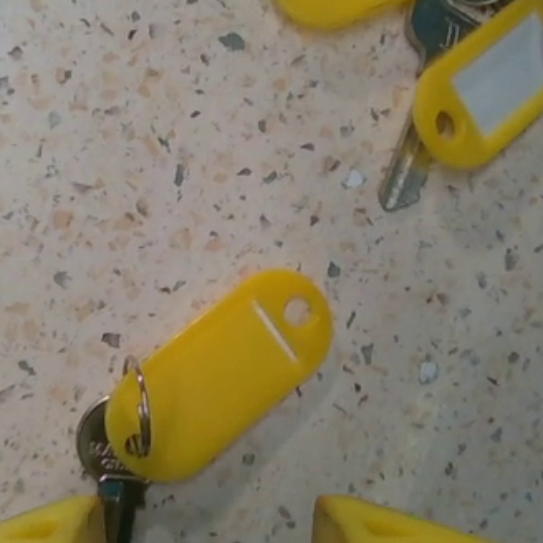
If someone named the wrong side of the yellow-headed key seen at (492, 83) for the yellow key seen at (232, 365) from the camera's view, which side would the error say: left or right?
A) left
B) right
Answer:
B)
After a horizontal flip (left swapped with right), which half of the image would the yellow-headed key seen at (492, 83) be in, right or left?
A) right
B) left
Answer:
B)
